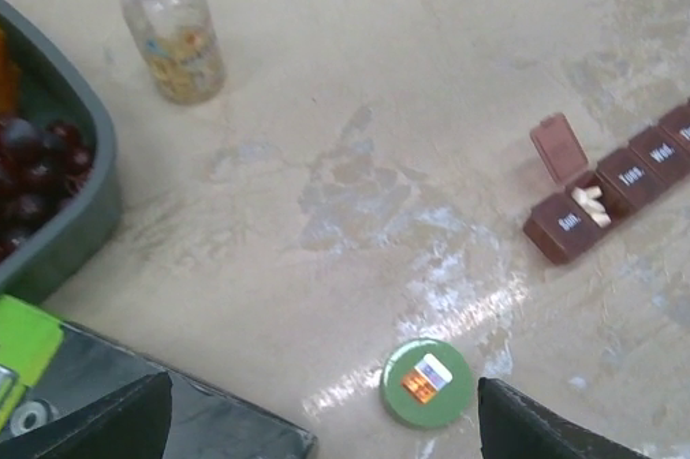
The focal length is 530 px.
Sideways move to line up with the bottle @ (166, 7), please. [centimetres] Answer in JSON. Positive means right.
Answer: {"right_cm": -9.6}
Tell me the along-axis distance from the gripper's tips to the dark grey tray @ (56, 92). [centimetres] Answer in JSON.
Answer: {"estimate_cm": 24.3}
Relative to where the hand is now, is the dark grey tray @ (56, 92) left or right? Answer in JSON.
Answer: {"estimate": "left"}
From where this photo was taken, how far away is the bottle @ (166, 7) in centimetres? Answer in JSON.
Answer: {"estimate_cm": 30.2}
